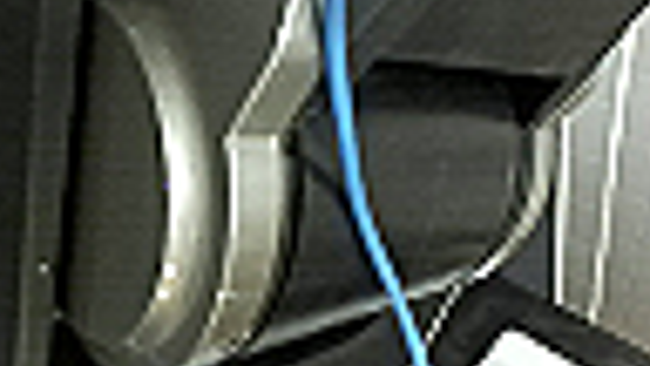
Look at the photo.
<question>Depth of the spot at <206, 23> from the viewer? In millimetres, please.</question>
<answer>143</answer>
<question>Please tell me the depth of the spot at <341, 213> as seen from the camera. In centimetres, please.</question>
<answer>16.8</answer>
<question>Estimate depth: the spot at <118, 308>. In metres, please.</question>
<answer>0.166</answer>
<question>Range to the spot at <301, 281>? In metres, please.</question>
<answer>0.167</answer>
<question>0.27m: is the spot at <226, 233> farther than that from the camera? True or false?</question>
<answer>False</answer>
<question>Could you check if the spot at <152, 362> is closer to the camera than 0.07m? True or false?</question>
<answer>False</answer>
